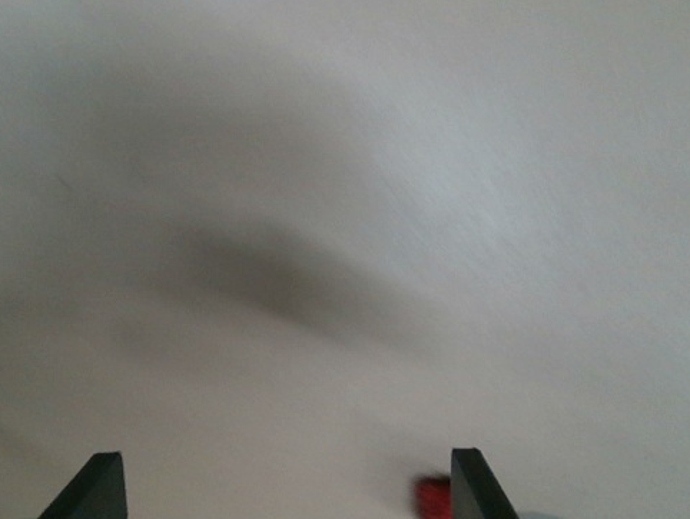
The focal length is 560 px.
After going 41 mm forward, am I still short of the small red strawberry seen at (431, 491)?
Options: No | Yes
Yes
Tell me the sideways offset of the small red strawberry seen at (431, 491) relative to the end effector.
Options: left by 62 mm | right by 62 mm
right by 62 mm
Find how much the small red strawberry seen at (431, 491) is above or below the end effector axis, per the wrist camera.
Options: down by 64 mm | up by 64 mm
down by 64 mm
